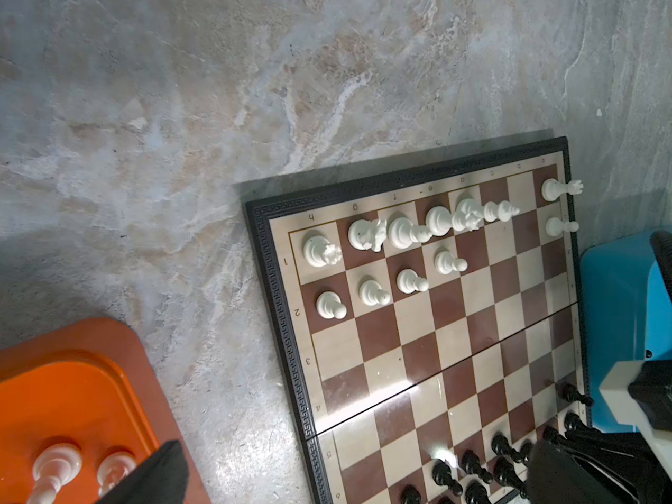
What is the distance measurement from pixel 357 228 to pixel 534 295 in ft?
0.611

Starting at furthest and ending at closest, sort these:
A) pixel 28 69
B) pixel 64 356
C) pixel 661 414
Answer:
pixel 661 414 → pixel 28 69 → pixel 64 356

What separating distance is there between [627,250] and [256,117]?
352 mm

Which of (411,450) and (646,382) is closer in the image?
(646,382)

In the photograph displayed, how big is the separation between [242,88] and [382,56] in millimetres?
101

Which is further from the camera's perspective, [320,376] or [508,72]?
[508,72]

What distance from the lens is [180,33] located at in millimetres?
204

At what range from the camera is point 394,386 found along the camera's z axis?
255 millimetres

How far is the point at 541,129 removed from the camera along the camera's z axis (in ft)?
1.039

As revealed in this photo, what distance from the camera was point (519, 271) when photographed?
0.974 ft

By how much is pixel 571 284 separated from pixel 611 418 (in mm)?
138

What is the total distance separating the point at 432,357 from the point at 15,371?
23.3cm

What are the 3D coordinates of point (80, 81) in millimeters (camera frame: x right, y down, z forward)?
(-128, -81, 189)

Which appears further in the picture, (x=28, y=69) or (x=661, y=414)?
(x=661, y=414)

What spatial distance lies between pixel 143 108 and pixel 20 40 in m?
0.054

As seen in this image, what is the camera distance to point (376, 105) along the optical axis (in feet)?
0.827

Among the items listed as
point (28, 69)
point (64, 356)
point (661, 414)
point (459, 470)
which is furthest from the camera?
point (459, 470)

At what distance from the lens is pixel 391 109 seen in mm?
257

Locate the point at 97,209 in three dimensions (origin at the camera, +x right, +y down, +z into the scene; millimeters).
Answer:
(-125, -21, 196)

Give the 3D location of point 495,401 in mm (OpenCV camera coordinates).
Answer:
(136, 119, 297)

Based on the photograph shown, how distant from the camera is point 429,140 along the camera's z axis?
271 mm

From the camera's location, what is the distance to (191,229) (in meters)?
0.213

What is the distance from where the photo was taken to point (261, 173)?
0.226 m
